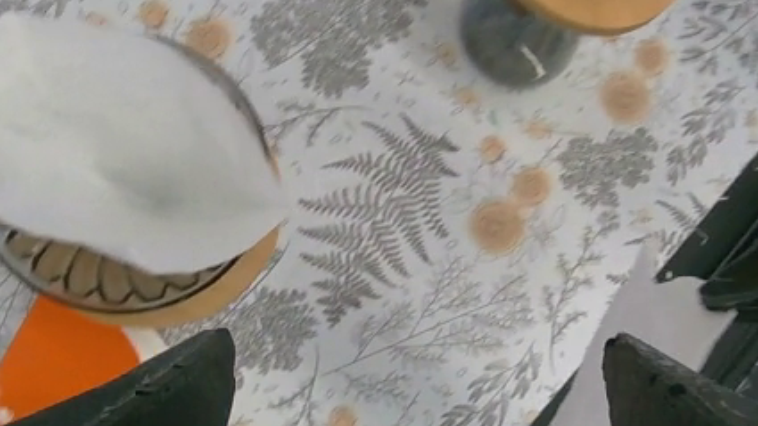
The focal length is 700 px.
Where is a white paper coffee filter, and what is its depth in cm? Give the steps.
Location: (97, 141)
Edge pixels: (65, 239), (130, 35)
Size in pixels = sqrt((130 - 65)^2 + (239 - 35)^2) = 214 px
Real size ≈ 7.5 cm
Distance = focal length * real size / size in pixels = 700 * 7.5 / 214 = 24.5 cm
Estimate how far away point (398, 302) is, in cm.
48.3
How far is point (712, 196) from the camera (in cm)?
54.1
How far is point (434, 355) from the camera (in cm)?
48.4
